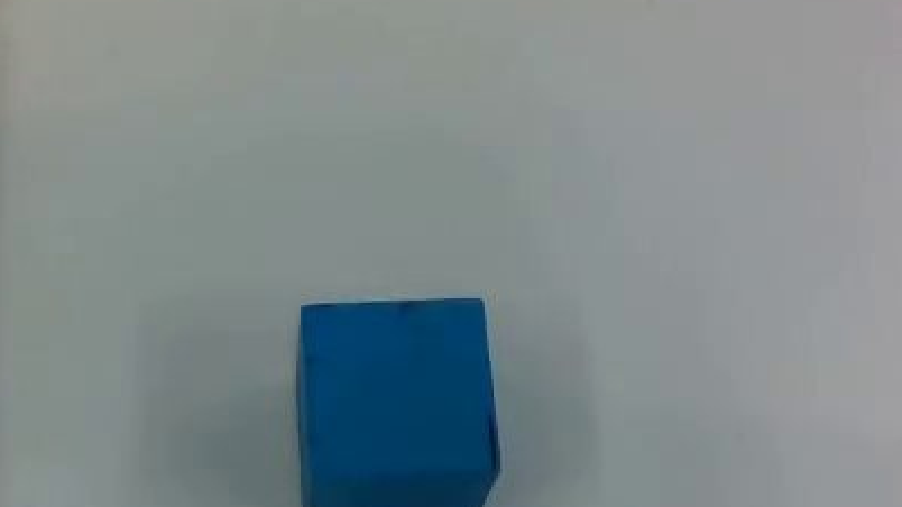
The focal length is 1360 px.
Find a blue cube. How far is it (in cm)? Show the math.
Location: (396, 411)
Endpoints: (299, 418), (494, 410)
Size in pixels = √((494 − 299)² + (418 − 410)²) = 195 px
Real size ≈ 5.0 cm
Depth = focal length × real size / size in pixels = 1360 × 5.0 / 195 = 34.9 cm
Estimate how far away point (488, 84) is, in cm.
45.4
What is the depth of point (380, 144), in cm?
44.5
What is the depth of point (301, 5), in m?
0.47
